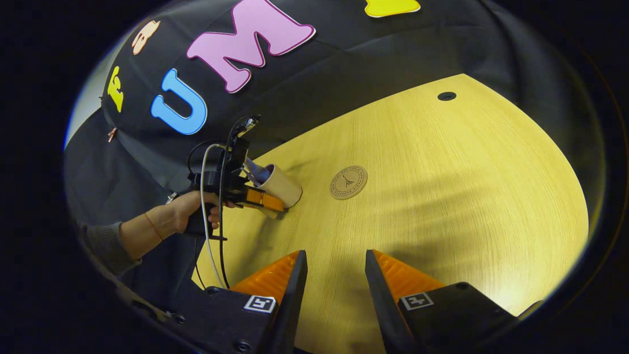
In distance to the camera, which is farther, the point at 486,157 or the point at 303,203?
the point at 303,203

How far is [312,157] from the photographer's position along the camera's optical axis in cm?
52.5

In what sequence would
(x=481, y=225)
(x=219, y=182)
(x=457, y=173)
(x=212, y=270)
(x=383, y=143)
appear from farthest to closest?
(x=212, y=270), (x=383, y=143), (x=219, y=182), (x=457, y=173), (x=481, y=225)

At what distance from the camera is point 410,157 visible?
0.989ft

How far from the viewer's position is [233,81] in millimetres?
493

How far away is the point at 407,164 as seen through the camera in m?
0.30

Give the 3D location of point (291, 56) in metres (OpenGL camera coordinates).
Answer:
(-0.076, 0.394, -0.417)

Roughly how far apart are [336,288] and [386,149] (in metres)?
0.31

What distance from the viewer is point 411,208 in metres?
0.24

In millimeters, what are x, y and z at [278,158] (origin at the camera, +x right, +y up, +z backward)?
(-139, 77, -683)

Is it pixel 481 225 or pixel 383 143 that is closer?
pixel 481 225

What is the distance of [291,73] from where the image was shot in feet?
1.54

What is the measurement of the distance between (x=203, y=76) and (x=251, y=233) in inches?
24.53

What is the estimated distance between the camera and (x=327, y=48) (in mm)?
389

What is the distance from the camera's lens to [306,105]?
1.890ft

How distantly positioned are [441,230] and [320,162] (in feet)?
1.17

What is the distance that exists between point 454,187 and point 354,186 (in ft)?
0.62

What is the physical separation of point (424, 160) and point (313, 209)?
0.801 ft

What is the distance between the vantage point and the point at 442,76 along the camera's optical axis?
1.259 ft

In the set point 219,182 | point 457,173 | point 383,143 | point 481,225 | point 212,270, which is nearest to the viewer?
point 481,225

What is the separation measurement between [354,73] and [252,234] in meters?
0.60

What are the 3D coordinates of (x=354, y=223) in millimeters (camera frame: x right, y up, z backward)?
(66, -88, -290)

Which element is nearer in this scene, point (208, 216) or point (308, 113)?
point (208, 216)
